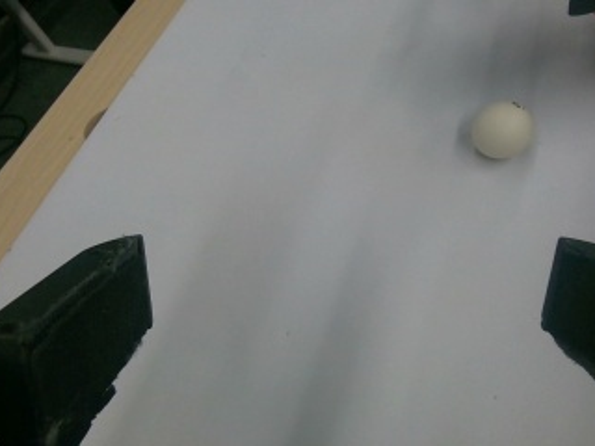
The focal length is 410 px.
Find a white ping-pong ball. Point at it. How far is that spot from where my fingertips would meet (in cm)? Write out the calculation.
Where the fingertips would meet: at (345, 249), depth ≈ 11.4 cm
White ping-pong ball: at (502, 127), depth ≈ 27.3 cm
Forward = object depth − fingertip depth = 27.3 − 11.4 = 15.9 cm
Right of the fingertips ≈ 12.1 cm
Down from the fingertips ≈ -7.3 cm
Straight-line distance = √(forward² + right² + down²) = √(15.9² + 12.1² + (-7.3)²) = 21.3 cm
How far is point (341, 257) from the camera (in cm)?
28.4
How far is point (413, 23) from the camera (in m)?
0.383
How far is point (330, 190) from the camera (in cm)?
31.1
